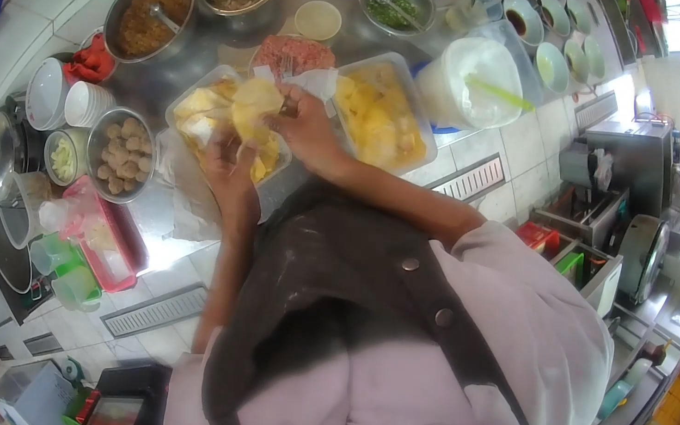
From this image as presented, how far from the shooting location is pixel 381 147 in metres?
0.565

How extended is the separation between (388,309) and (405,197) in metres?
0.212

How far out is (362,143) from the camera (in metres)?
0.550

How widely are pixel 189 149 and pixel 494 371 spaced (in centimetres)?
57.3

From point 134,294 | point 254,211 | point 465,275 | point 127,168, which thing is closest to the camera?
point 465,275

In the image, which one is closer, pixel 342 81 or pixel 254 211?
pixel 254 211

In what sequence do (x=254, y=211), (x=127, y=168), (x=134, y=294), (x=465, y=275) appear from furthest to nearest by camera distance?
(x=134, y=294) > (x=127, y=168) > (x=254, y=211) > (x=465, y=275)

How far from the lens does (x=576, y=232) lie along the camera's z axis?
138.6 centimetres

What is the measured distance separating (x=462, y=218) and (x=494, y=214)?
1646 mm

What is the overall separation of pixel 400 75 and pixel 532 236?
153.9 cm

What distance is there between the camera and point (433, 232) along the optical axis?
0.361 metres

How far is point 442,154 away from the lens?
1604mm

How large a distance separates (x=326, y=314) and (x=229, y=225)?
20.8 cm

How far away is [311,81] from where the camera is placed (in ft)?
1.524

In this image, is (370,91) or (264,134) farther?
(370,91)

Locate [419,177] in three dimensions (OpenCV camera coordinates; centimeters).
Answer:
(45.4, -19.8, 157.3)

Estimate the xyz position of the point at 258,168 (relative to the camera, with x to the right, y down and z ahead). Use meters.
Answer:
(-0.160, -0.085, 0.538)

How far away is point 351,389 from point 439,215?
0.270 meters

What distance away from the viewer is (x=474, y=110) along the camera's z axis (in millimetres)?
426

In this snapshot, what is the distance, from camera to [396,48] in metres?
0.559

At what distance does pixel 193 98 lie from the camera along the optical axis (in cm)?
46.8

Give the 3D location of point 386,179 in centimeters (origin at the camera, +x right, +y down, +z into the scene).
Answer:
(6.3, -4.4, 37.6)
